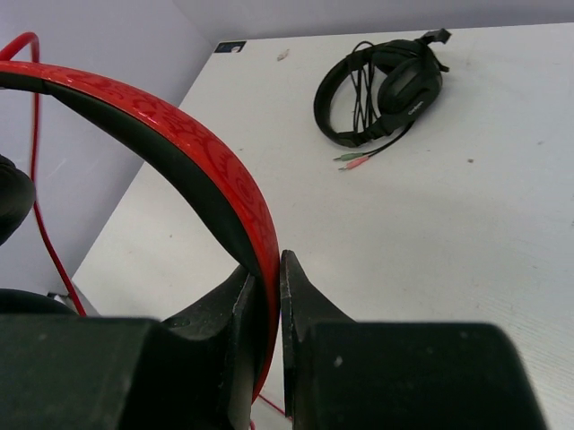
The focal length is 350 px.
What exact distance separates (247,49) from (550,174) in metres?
0.68

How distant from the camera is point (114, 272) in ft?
2.41

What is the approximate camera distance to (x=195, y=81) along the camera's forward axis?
898 millimetres

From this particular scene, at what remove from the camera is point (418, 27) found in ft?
1.90

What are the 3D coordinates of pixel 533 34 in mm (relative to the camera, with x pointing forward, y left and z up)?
(462, -327, 247)

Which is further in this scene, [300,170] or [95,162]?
[95,162]

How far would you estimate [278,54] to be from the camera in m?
0.75

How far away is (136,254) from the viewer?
71.9cm

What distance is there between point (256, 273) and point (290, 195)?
0.46m

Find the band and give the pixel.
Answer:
(202,157)

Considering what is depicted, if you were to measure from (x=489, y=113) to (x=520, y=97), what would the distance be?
0.127 ft

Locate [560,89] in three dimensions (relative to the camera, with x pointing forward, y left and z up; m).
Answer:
(0.415, -0.327, 0.157)

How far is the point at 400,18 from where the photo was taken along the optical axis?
1.907ft

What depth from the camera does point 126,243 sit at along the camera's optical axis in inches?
29.82

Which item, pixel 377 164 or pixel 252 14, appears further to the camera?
pixel 252 14

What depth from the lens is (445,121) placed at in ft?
1.57

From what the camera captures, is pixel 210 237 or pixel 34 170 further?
pixel 34 170

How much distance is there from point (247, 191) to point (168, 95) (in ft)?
2.91
